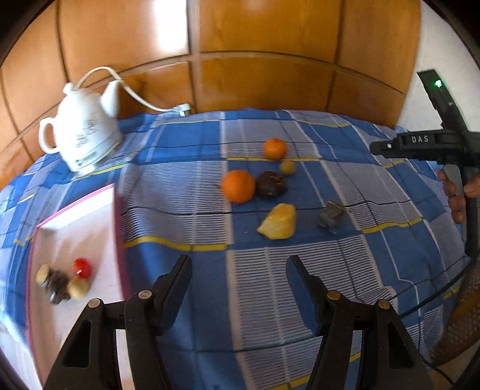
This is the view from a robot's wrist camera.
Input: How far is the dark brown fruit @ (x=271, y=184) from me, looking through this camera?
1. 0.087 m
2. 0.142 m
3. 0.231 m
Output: 3
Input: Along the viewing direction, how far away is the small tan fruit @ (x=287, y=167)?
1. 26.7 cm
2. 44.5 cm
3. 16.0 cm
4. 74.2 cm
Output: 1
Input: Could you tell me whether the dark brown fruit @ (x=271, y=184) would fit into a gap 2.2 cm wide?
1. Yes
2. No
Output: 2
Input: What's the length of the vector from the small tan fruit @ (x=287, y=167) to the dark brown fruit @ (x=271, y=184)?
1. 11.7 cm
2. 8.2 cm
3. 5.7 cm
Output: 3
